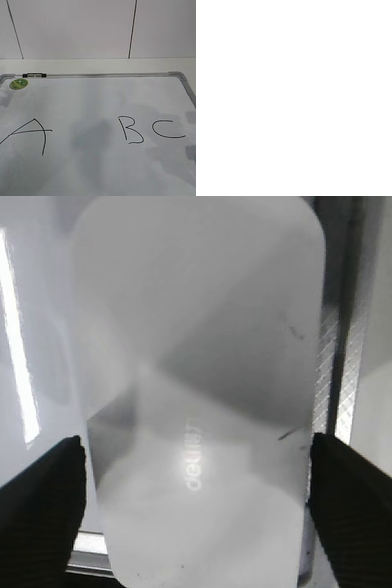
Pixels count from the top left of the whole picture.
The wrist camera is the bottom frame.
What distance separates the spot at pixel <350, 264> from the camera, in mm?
~113 mm
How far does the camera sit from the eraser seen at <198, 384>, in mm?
~100 mm
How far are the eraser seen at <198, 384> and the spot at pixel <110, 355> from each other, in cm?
~2.4 cm
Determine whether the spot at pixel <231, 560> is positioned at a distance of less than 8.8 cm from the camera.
no
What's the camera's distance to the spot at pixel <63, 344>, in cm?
~13.8 cm
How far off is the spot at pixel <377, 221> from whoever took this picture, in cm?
~11.5 cm
